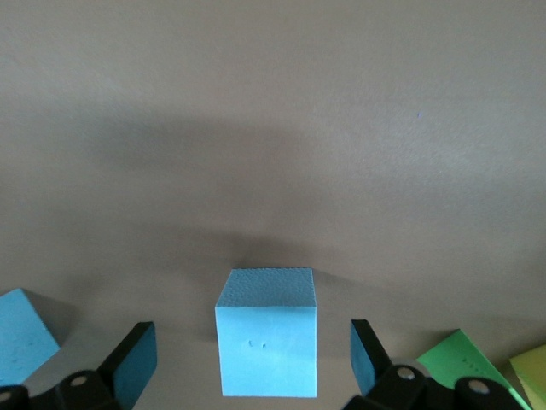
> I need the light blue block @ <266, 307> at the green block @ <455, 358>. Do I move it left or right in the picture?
Right.
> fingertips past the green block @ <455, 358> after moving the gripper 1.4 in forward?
No.
